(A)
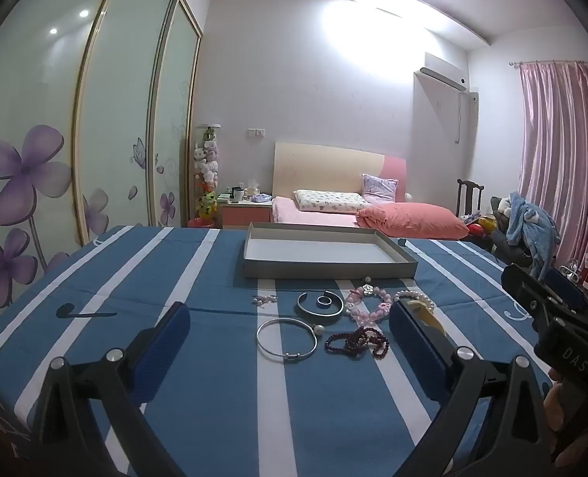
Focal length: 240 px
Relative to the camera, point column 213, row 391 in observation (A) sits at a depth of 18 cm.
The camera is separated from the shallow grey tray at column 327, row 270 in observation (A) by 40 cm.
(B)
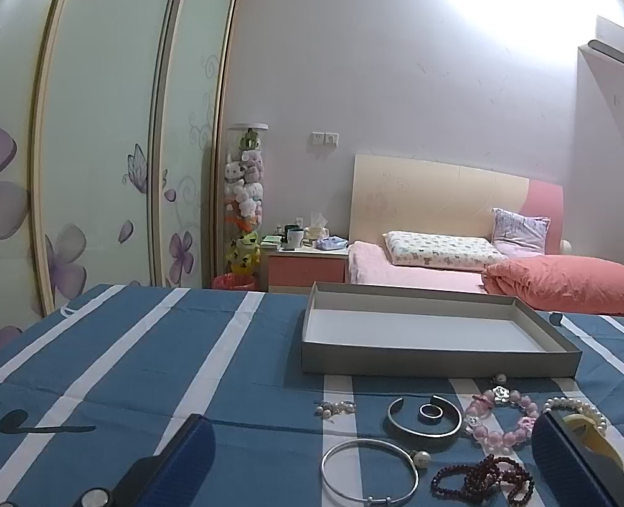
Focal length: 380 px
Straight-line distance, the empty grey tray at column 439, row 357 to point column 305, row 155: 217 cm.
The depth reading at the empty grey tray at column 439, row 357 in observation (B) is 36 cm.
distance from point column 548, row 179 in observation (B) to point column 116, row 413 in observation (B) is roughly 282 cm
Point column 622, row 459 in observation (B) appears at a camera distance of 21 cm.
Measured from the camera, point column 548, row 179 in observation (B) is 231 cm away.
